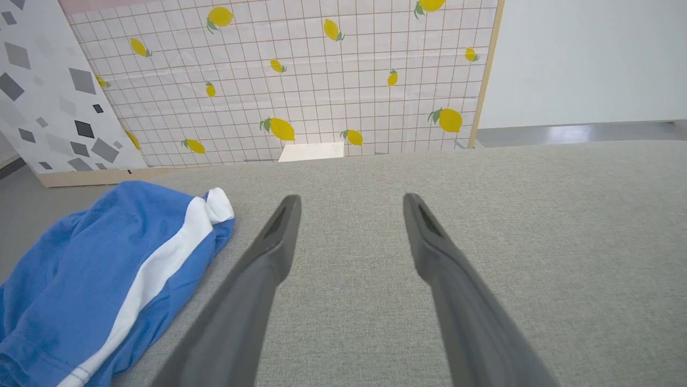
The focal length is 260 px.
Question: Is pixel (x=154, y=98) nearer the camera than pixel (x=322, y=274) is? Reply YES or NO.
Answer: NO

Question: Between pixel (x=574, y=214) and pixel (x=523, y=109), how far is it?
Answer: 936 millimeters

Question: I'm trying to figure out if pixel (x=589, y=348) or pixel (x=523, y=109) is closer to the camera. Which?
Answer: pixel (x=589, y=348)

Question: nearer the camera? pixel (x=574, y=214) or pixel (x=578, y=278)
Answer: pixel (x=578, y=278)

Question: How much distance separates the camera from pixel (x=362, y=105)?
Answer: 861 millimeters

